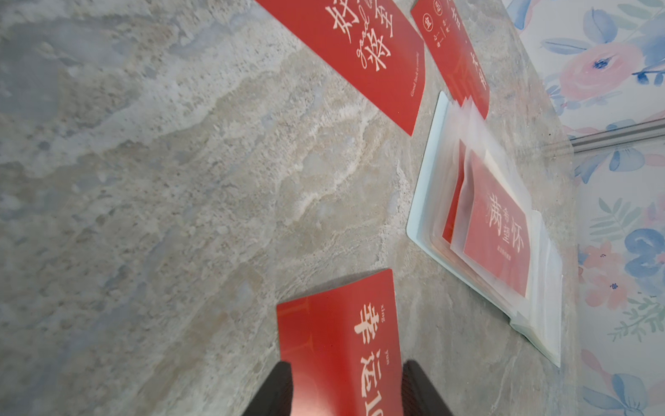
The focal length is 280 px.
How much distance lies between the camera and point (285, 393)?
8.3 centimetres

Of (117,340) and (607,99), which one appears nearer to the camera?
(117,340)

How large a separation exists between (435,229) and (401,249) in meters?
0.031

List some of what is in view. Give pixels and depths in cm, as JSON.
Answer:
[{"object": "photo album", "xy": [426, 216], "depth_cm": 22.2}]

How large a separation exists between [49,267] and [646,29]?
75.6cm

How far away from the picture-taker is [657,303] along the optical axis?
0.543m

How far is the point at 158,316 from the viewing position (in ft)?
0.362

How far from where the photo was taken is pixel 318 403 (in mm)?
149

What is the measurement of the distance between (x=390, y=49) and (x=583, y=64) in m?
0.556

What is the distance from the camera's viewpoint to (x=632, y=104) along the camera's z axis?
57.8cm

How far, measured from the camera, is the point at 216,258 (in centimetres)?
12.5

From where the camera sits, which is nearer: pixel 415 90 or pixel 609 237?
pixel 415 90

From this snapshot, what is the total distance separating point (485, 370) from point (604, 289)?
22.55 inches

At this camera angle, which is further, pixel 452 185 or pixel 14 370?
pixel 452 185

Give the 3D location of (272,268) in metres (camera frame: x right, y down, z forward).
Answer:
(-0.029, 0.028, 0.141)

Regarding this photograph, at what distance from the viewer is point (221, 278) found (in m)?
0.126

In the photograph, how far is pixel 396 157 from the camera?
0.697 feet

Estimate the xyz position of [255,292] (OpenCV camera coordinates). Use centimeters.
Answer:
(-3.6, 3.7, 13.5)
